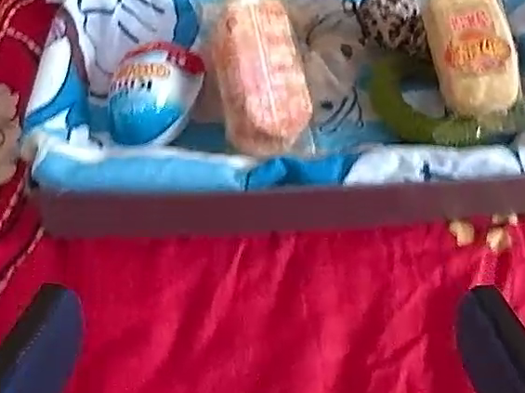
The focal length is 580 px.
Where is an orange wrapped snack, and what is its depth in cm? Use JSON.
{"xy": [263, 69], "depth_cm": 27.6}
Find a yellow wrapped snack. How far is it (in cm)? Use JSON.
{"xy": [470, 43], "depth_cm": 28.0}
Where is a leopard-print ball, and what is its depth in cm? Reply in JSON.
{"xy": [393, 24], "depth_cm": 33.3}
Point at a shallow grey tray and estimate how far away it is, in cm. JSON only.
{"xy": [321, 210], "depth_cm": 26.8}
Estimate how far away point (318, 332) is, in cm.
24.3
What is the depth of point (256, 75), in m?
0.274
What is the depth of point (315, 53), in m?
0.306
